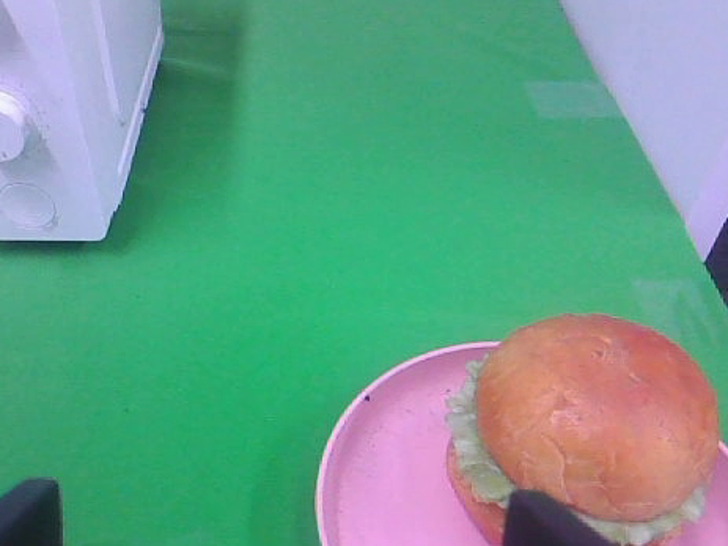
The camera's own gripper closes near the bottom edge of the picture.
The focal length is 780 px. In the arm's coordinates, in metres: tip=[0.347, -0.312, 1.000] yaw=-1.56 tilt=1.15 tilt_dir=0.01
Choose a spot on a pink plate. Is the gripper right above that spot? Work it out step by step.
Pink plate: at (392, 537)
Going straight down, the gripper lands: below the image
Offset right in the image ~ 0.055 m
Offset up in the image ~ 0.136 m
Image right, in the arm's axes = (cos(yaw), sin(yaw)) = (cos(-1.56), sin(-1.56)) = (0.011, -1.000)
Image up, in the arm's axes = (-sin(yaw), cos(yaw)) = (1.000, 0.011)
Move = offset right * image right + offset up * image up = 0.055 * (0.011, -1.000) + 0.136 * (1.000, 0.011) = (0.137, -0.054) m
Goal = tip + move = (0.347, -0.312) + (0.137, -0.054) = (0.484, -0.366) m
Length of the move = sqrt(0.137**2 + (-0.054)**2) = 0.147 m
Lined up (within 0.02 m)? 0.147 >= 0.02, so no
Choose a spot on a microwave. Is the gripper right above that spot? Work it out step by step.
Microwave: at (40, 96)
Going straight down, the gripper lands: below the image
Offset right in the image ~ -0.132 m
Offset up in the image ~ 0.344 m
Image right, in the arm's axes = (cos(yaw), sin(yaw)) = (cos(-1.56), sin(-1.56)) = (0.011, -1.000)
Image up, in the arm's axes = (-sin(yaw), cos(yaw)) = (1.000, 0.011)
Move = offset right * image right + offset up * image up = -0.132 * (0.011, -1.000) + 0.344 * (1.000, 0.011) = (0.343, 0.136) m
Goal = tip + move = (0.347, -0.312) + (0.343, 0.136) = (0.690, -0.176) m
Length of the move = sqrt(0.343**2 + 0.136**2) = 0.369 m
Lined up (within 0.02 m)? 0.369 >= 0.02, so no
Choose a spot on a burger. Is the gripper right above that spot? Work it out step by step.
Burger: at (591, 416)
Going straight down, the gripper lands: below the image
Offset right in the image ~ 0.125 m
Offset up in the image ~ 0.136 m
Image right, in the arm's axes = (cos(yaw), sin(yaw)) = (cos(-1.56), sin(-1.56)) = (0.011, -1.000)
Image up, in the arm's axes = (-sin(yaw), cos(yaw)) = (1.000, 0.011)
Move = offset right * image right + offset up * image up = 0.125 * (0.011, -1.000) + 0.136 * (1.000, 0.011) = (0.137, -0.124) m
Goal = tip + move = (0.347, -0.312) + (0.137, -0.124) = (0.484, -0.436) m
Length of the move = sqrt(0.137**2 + (-0.124)**2) = 0.185 m
Lined up (within 0.02 m)? 0.185 >= 0.02, so no
